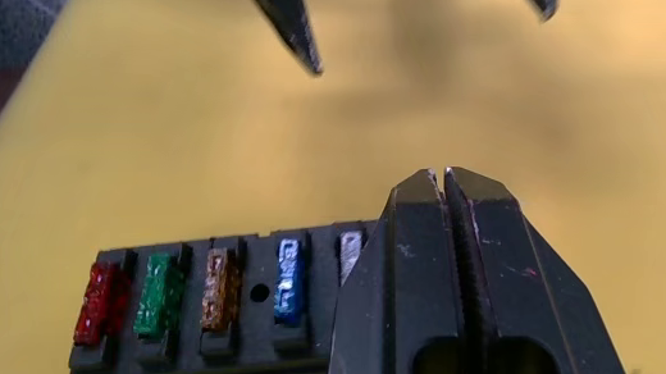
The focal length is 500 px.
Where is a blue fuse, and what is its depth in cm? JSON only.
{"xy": [290, 287], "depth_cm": 12.4}
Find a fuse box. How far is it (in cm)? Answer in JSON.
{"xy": [205, 334], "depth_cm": 12.1}
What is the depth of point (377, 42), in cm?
21.3
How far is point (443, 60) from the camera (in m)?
0.206
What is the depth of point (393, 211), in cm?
7.6
